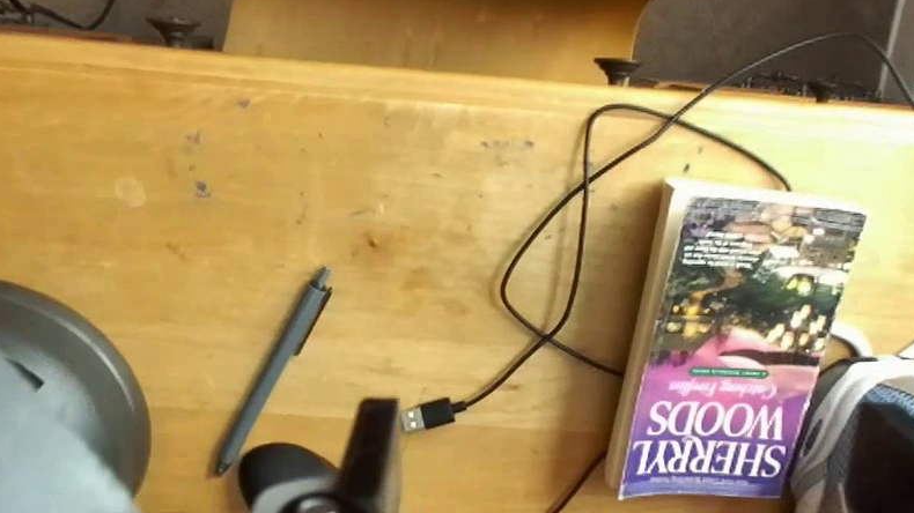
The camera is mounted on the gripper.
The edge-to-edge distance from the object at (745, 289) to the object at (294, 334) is 162 millimetres.
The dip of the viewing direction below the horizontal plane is 75°.
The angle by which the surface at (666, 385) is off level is 11°.
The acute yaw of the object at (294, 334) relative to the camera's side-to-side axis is 59°.
